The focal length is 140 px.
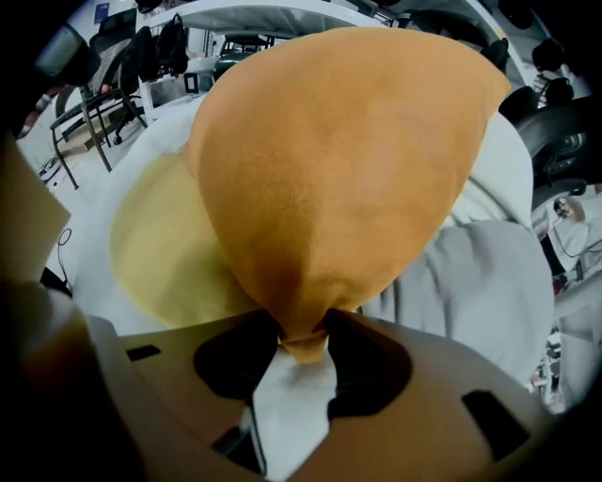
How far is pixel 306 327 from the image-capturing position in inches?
3.44

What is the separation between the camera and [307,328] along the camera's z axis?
0.088 m

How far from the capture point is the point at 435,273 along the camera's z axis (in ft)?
0.366

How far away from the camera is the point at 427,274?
117 mm

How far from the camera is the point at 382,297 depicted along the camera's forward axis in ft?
0.453

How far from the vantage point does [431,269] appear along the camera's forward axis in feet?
0.381

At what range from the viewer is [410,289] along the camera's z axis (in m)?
0.121

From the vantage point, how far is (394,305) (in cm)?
12.4
